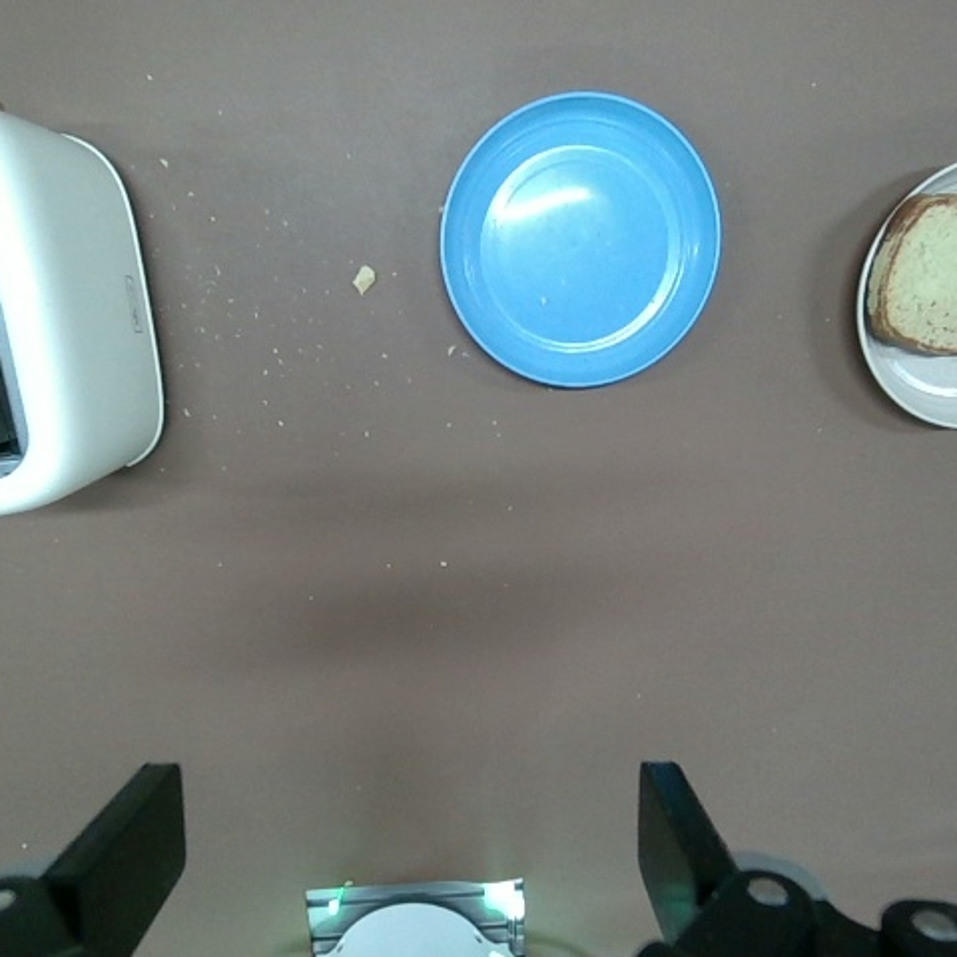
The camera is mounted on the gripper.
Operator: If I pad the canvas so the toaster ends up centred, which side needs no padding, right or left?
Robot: right
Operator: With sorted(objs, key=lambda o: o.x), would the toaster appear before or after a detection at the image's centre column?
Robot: before
